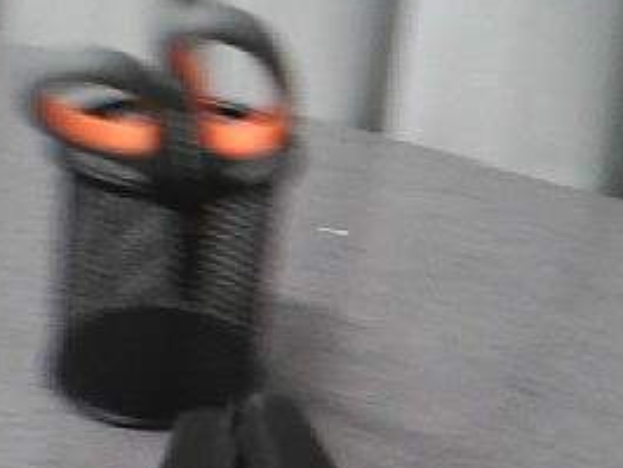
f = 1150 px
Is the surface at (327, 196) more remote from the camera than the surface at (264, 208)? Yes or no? Yes.
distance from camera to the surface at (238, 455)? It's about 10.1 centimeters away.
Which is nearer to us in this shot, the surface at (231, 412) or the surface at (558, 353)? Pretty sure it's the surface at (231, 412).
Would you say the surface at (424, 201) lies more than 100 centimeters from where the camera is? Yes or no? No.
